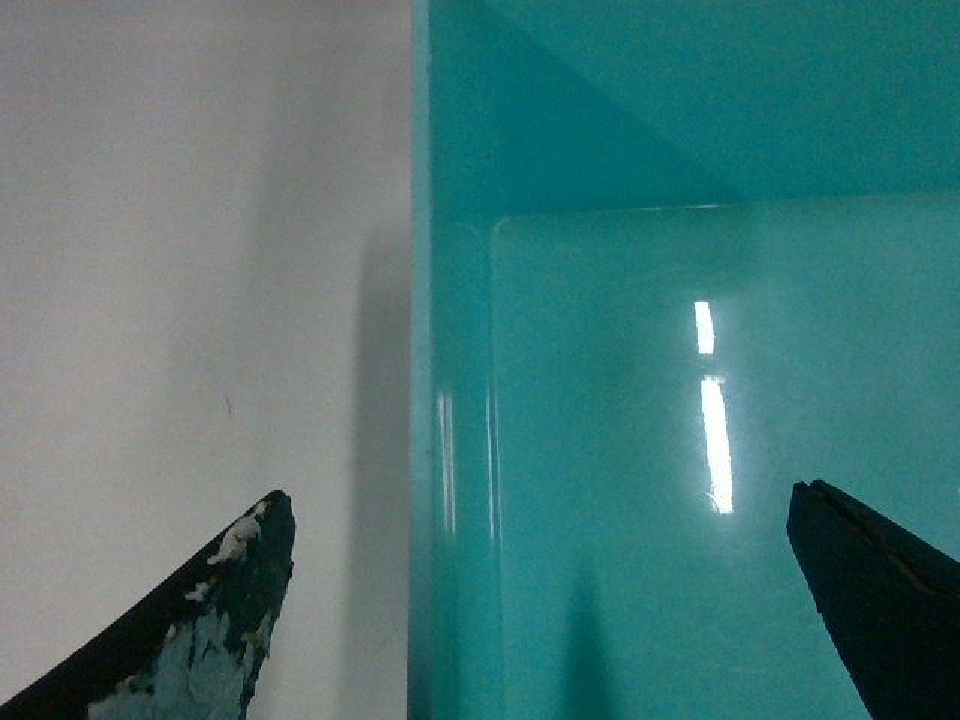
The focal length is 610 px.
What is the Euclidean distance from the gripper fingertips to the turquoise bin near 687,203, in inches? around 6.2 in
